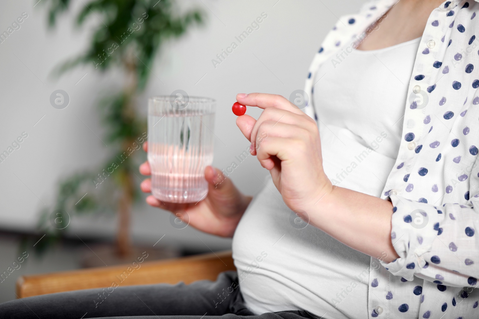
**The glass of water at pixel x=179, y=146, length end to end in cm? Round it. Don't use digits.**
Eleven centimetres

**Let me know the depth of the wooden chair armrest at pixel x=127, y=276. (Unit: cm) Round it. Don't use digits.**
Sixty-two centimetres

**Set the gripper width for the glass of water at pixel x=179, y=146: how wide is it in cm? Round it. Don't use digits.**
Seven centimetres

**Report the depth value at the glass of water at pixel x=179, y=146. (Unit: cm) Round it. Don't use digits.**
Fifty-seven centimetres

